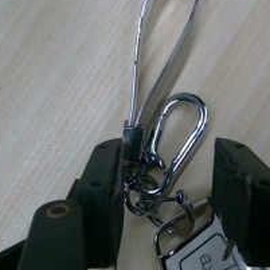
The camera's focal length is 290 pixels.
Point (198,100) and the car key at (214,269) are 71 millimetres apart.
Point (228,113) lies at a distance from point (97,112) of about 58 millimetres.
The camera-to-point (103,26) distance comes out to 132 millimetres.
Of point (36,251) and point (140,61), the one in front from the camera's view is point (36,251).
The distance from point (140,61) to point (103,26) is 23 millimetres.
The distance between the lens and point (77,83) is 131 millimetres.
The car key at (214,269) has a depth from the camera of 117 millimetres.
